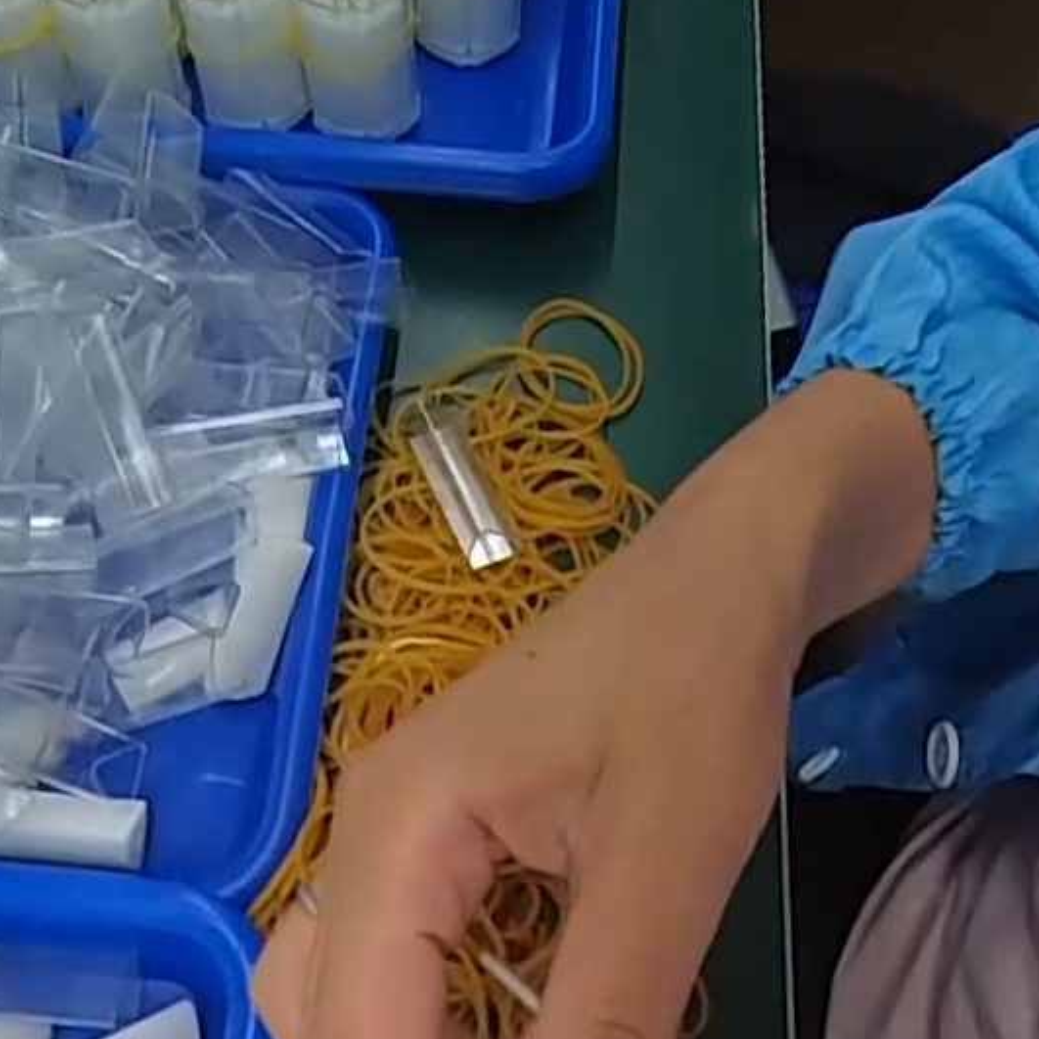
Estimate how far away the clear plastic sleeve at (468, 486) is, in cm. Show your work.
Opposite edges: (425, 406), (494, 566)
Physical size ≈ 5.4 cm
Size in pixels = √((494 - 425)² + (566 - 406)²) = 174 px
Focal length ≈ 1220 px
Distance = focal length × physical size / size in pixels = 1220 × 5.4 / 174 = 37.9 cm
